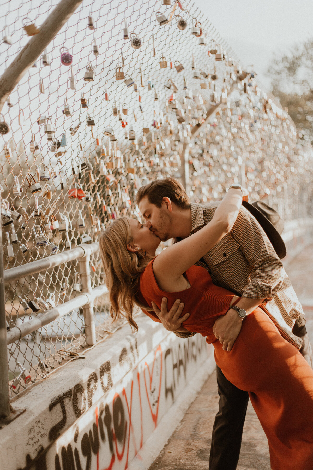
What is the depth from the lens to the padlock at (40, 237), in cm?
228.9
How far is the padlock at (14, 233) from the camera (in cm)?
204.1
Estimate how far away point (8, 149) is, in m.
1.96
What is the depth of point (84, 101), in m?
2.40
